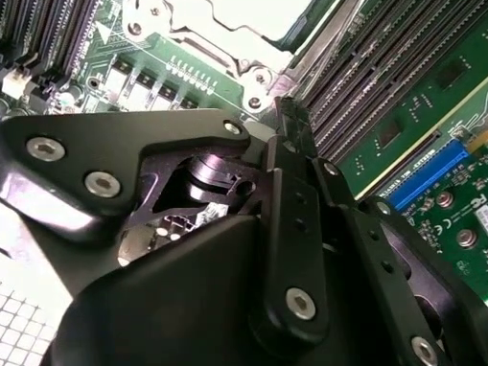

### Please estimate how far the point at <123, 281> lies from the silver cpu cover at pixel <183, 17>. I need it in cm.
Just about 10.8 cm.

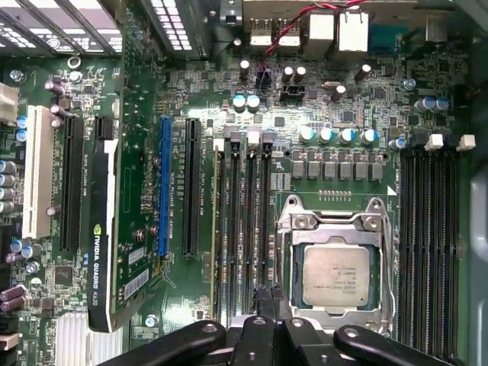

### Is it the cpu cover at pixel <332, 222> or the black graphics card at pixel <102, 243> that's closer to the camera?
The black graphics card sits closer.

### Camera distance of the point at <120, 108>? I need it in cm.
13.3 cm.

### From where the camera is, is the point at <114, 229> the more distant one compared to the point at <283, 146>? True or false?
false

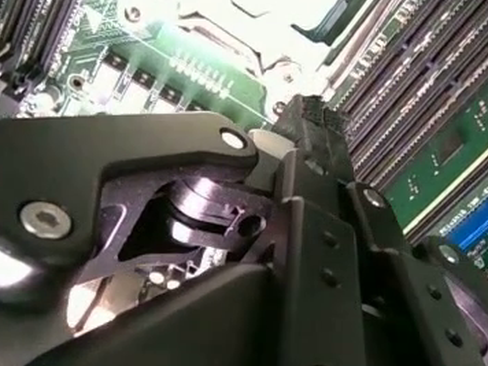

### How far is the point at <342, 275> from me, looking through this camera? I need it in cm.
It's roughly 9.0 cm from the lens.

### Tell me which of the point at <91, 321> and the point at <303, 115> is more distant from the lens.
The point at <91, 321> is deeper.

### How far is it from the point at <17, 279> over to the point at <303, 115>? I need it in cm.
It's about 9.7 cm.

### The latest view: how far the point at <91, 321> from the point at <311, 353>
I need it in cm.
Best guess: 15.5 cm.

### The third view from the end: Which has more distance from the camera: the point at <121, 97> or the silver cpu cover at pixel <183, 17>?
Looks like the point at <121, 97>.

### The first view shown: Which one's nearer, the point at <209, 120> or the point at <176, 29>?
It looks like the point at <209, 120> is nearer.

